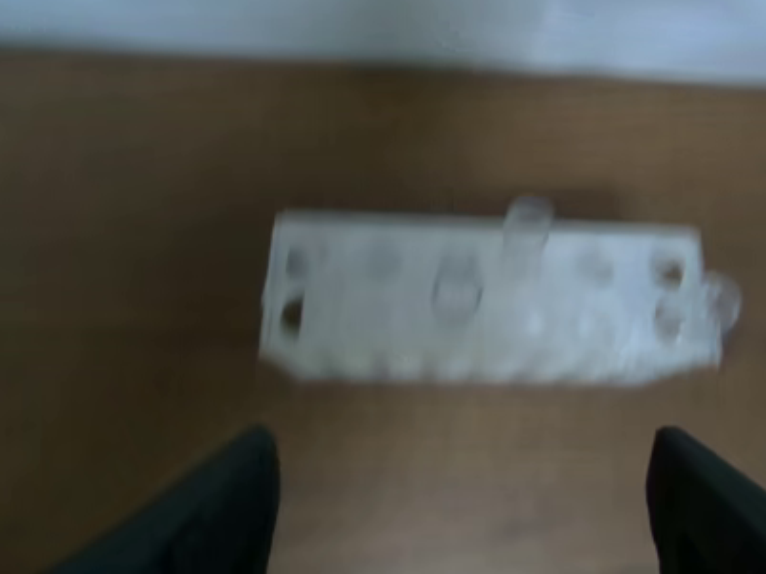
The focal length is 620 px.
Input: What's the distance to the rack at (483, 300) from the camera position? Use centimeters.
Output: 24.6
Input: Measure the sideways offset of the rack at (483, 300) from the jaws. Use centimeters.
Output: right: 0.5
